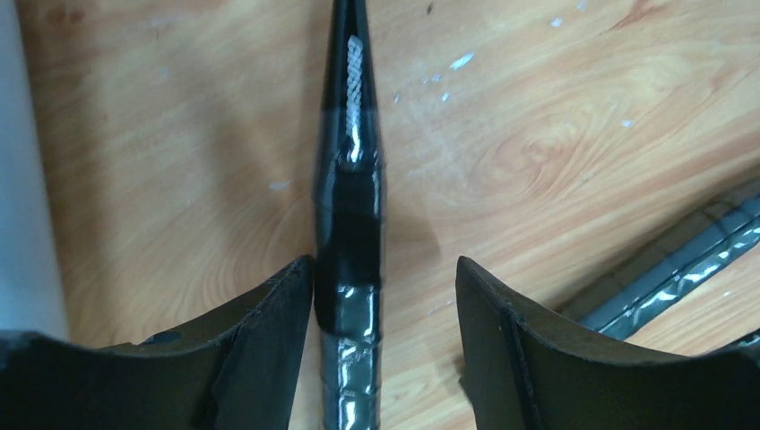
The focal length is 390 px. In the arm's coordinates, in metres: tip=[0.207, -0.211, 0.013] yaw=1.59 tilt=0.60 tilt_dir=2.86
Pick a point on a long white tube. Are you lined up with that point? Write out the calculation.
Long white tube: at (32, 309)
Spot straight below the gripper: (383, 264)
Gap right in the image ≈ -0.109 m
Gap up in the image ≈ 0.001 m
Image right, in the arm's axes = (cos(yaw), sin(yaw)) = (cos(1.59), sin(1.59)) = (-0.019, 1.000)
Image up, in the arm's axes = (-sin(yaw), cos(yaw)) = (-1.000, -0.019)
Move = gap right × image right + gap up × image up = -0.109 × (-0.019, 1.000) + 0.001 × (-1.000, -0.019) = (0.001, -0.109) m
New position = tip + move = (0.207, -0.211) + (0.001, -0.109) = (0.208, -0.320) m
Distance to move = √(0.001² + (-0.109)²) = 0.109 m
Lined up (within 0.02 m)? 0.109 ≥ 0.02, so no
